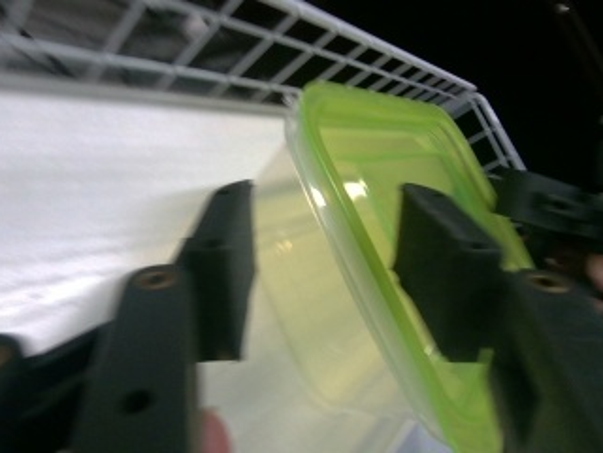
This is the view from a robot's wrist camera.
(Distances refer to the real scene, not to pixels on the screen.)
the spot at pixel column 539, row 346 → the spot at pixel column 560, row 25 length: 1.290 m.
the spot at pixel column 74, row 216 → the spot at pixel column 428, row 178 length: 0.152 m.
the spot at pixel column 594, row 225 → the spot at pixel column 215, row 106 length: 0.189 m.
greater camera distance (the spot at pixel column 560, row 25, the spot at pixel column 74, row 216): The spot at pixel column 560, row 25.
